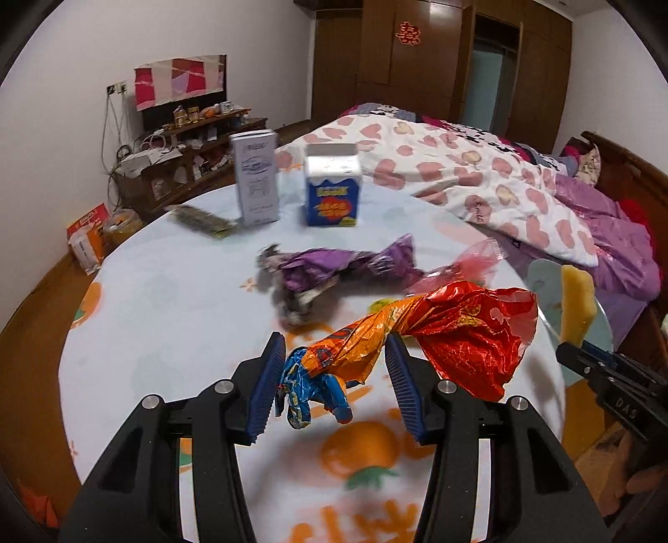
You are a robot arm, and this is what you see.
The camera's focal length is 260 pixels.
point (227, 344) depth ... 0.211 metres.
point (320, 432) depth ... 0.163 metres.
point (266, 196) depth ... 0.332 metres.
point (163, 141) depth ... 1.304 metres.
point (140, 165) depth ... 1.158 metres.
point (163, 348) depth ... 0.196 metres.
